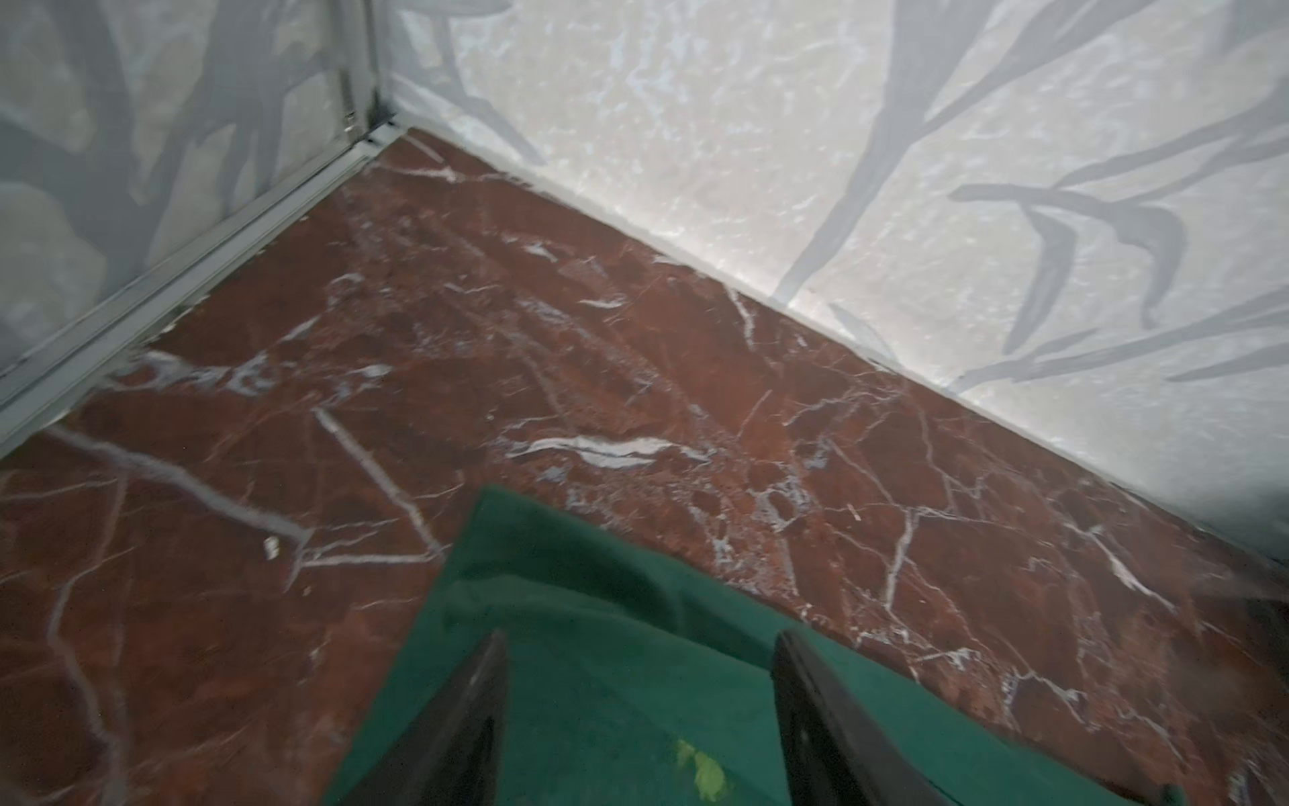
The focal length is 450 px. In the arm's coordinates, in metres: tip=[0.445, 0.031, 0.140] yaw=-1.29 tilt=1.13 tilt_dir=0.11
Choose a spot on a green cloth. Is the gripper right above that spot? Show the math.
Green cloth: at (613, 697)
Where the gripper would land: (531, 711)
Offset right in the picture: about 0.036 m
Offset up in the picture: about 0.005 m
Picture right, in the arm's axes = (cos(yaw), sin(yaw)) = (cos(-1.29), sin(-1.29)) = (0.277, -0.961)
Picture up, in the arm's axes = (-sin(yaw), cos(yaw)) = (0.961, 0.277)
Move = offset right * picture right + offset up * picture up = 0.036 * (0.277, -0.961) + 0.005 * (0.961, 0.277) = (0.015, -0.033) m
New position = tip + move = (0.445, 0.031) + (0.015, -0.033) = (0.460, -0.002) m
Distance to move = sqrt(0.015^2 + (-0.033)^2) = 0.036 m
Lined up (within 0.02 m)? 0.036 >= 0.02, so no
